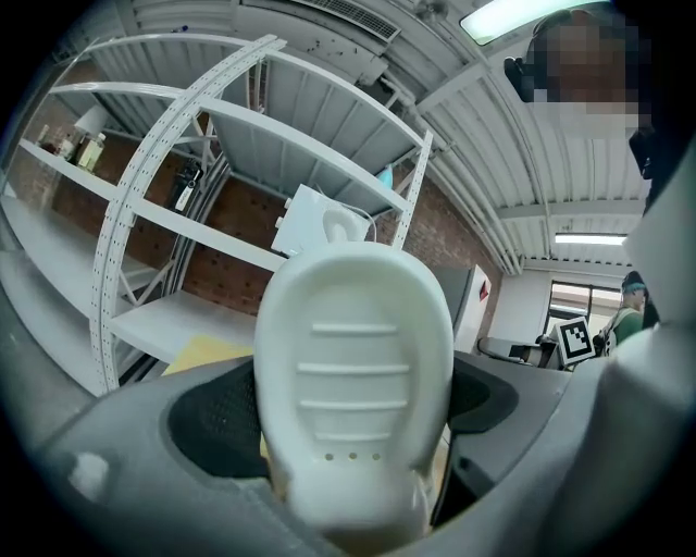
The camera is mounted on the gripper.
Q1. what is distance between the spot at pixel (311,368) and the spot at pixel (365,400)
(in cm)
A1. The Euclidean distance from the spot at pixel (311,368) to the spot at pixel (365,400) measures 3.3 cm.

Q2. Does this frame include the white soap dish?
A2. Yes

